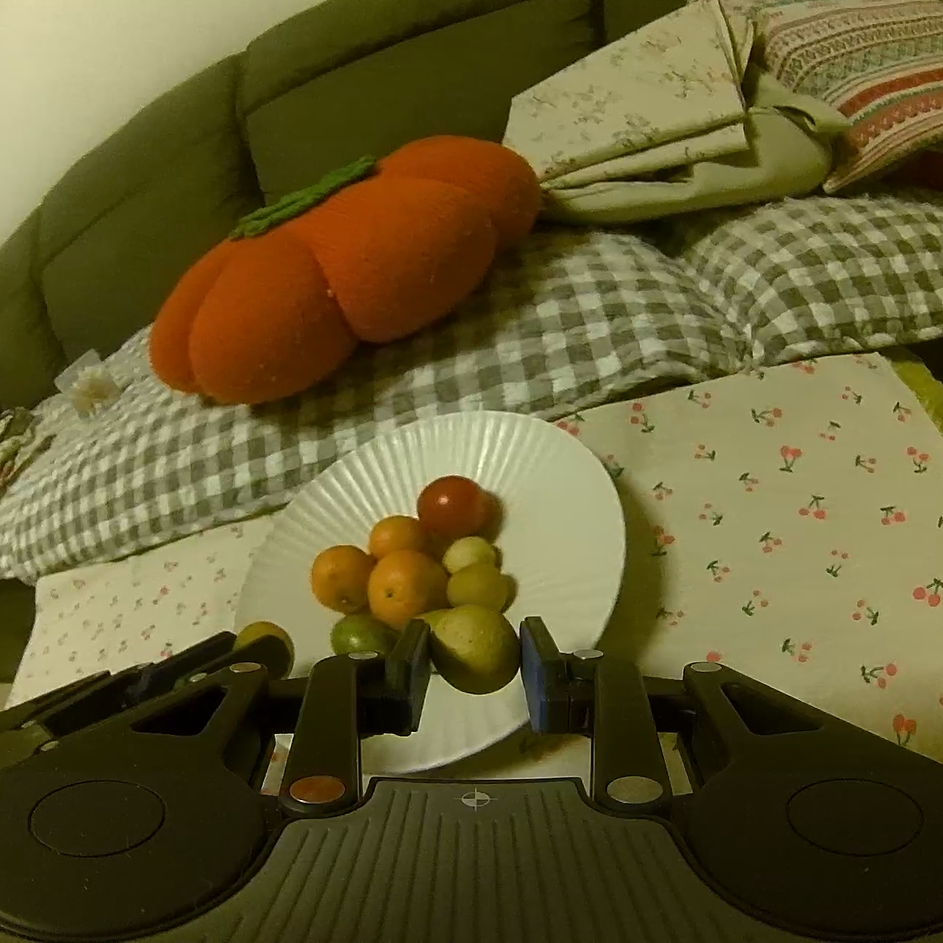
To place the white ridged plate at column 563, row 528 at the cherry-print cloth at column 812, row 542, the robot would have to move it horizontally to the right in the image.
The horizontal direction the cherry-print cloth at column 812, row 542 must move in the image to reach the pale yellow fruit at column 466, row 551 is left.
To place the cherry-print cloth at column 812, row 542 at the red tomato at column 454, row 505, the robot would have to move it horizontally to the left in the image.
